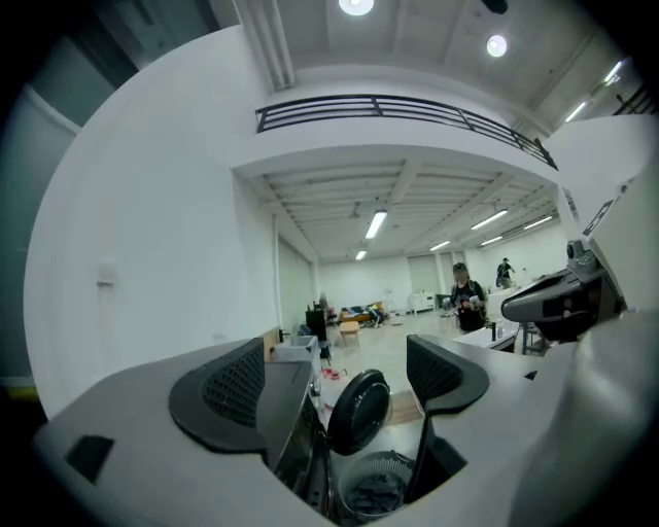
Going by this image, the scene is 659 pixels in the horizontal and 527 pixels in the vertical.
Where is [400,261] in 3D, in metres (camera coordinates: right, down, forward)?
(2.631, -0.043, 5.881)

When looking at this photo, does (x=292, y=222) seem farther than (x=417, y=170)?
Yes

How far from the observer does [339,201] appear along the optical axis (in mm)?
2582

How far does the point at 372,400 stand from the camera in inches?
24.41

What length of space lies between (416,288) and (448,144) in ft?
17.84

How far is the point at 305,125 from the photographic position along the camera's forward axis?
128.3cm

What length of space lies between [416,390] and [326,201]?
8.999 feet

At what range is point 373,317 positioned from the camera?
549.0 cm

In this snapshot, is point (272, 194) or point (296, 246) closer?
point (272, 194)

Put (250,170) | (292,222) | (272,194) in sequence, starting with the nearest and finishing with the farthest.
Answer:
(250,170) → (272,194) → (292,222)

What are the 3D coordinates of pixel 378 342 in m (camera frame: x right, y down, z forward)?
(1.149, 2.038, 3.656)

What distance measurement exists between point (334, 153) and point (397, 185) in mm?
1233

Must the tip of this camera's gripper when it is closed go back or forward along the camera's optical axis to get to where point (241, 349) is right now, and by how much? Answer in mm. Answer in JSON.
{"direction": "back", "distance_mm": 47}

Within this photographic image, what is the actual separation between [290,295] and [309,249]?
1.95m

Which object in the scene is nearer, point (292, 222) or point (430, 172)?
point (430, 172)

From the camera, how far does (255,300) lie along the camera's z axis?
1618 mm

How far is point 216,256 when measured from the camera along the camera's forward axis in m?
1.07

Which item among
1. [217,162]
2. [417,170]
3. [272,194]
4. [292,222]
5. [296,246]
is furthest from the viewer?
[296,246]

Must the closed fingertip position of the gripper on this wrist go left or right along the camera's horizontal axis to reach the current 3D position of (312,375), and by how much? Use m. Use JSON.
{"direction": "left", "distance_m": 0.085}

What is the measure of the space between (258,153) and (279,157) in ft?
0.77

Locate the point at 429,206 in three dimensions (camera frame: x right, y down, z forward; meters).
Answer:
(1.975, -1.166, 2.794)

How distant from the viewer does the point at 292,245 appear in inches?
152.14

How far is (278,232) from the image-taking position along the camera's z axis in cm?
297.6

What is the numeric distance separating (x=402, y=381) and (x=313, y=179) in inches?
122.71

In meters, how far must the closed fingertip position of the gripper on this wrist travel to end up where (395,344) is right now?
3.97

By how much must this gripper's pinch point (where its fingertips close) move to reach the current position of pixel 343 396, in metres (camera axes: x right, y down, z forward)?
(0.035, 0.530, 0.443)

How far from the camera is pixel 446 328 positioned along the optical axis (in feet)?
11.24
